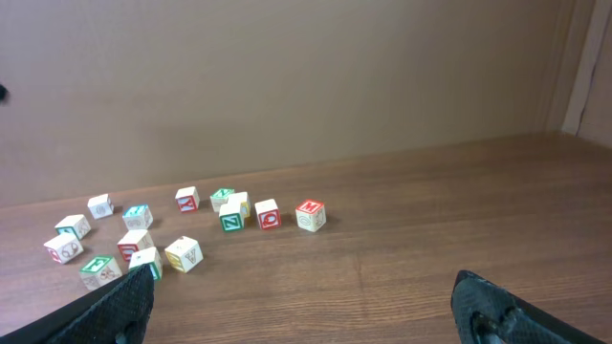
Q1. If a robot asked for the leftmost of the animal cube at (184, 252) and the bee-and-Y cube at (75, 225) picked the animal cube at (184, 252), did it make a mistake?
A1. yes

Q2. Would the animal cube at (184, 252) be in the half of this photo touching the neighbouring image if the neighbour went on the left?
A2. yes

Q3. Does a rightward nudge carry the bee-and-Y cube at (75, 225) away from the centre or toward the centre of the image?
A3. toward the centre

